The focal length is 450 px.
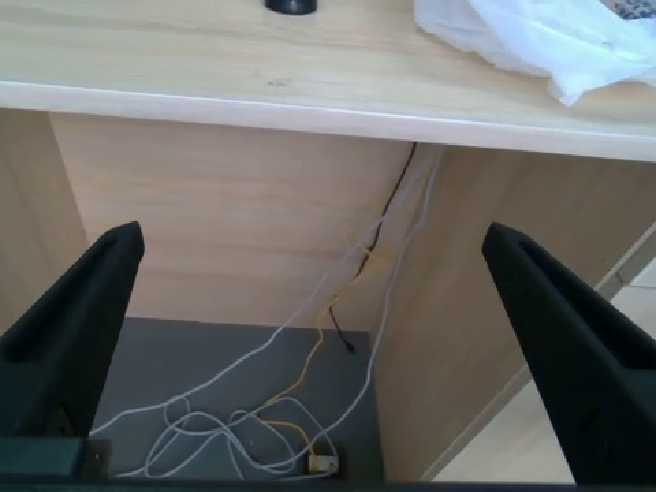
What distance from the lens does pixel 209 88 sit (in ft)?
0.98

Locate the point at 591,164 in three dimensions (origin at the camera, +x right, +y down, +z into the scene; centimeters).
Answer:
(27.0, -8.4, 49.4)

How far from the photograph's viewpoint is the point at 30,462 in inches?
2.28

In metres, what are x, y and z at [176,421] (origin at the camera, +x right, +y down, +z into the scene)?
(-0.374, 0.434, 1.059)

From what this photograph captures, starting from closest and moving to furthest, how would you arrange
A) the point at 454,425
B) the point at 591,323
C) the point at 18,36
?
1. the point at 591,323
2. the point at 18,36
3. the point at 454,425

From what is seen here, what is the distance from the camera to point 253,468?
1030 millimetres

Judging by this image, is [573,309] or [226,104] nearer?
[573,309]

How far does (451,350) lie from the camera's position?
77.9 cm

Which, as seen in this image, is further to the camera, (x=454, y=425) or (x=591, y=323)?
(x=454, y=425)

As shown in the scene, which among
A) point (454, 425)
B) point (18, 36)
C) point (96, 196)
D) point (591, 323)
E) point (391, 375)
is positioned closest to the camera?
point (591, 323)

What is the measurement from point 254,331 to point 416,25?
967mm

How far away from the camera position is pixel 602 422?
0.09 m

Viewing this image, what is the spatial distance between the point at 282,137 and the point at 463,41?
514mm

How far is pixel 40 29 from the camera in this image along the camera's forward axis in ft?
1.10

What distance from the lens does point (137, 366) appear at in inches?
44.08

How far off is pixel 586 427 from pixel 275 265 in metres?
1.03

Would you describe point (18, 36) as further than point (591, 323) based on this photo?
Yes

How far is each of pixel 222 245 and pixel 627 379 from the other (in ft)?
3.35

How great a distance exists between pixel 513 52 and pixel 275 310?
99.2 centimetres

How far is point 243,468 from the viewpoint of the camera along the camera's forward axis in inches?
40.44

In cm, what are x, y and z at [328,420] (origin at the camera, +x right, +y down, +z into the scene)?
(-0.3, 44.3, 113.1)

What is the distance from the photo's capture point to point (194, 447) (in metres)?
1.03

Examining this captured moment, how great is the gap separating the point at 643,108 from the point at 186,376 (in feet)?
3.53
